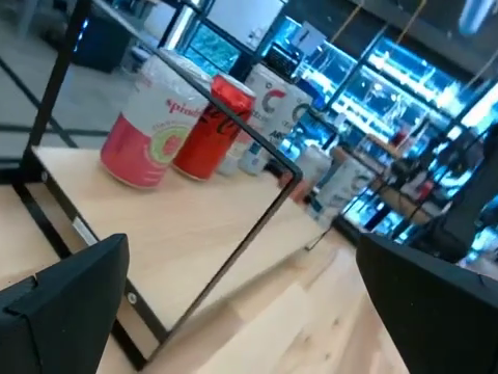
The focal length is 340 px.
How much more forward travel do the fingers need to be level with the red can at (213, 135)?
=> 29 cm
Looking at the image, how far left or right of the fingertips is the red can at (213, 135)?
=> Left 1 cm
